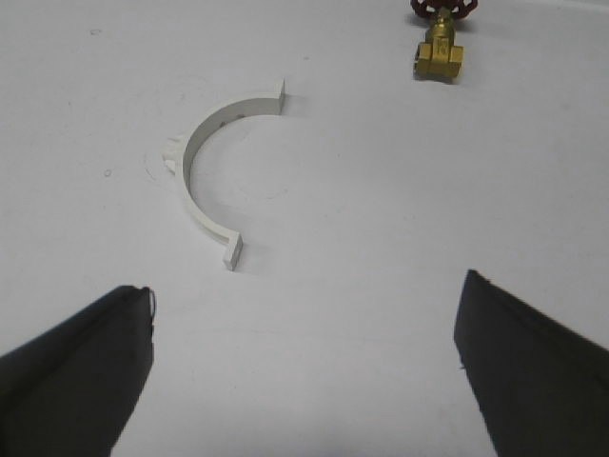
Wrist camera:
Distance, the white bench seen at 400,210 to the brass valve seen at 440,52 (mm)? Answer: Roughly 133 millimeters in a straight line.
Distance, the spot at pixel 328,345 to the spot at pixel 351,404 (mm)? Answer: Roughly 37 millimeters in a straight line.
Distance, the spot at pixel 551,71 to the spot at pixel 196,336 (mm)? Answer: Roughly 348 millimeters in a straight line.
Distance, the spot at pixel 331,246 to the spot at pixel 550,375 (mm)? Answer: Roughly 249 millimeters in a straight line.
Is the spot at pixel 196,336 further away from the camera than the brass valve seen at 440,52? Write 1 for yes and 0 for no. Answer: 0
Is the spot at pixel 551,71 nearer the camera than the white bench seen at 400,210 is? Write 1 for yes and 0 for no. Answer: 0
